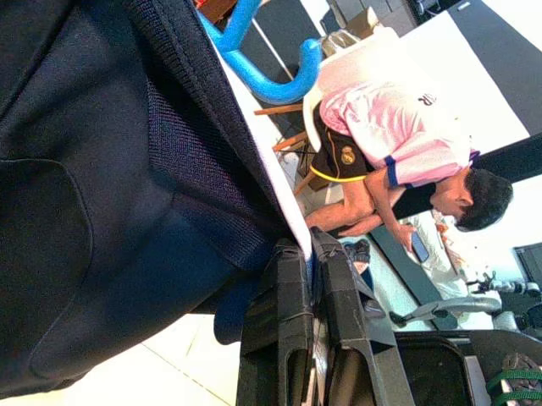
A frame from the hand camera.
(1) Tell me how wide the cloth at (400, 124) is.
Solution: 28.6 cm.
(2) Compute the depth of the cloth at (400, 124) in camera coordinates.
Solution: 108.4 cm.
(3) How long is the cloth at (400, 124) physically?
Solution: 43.1 cm.
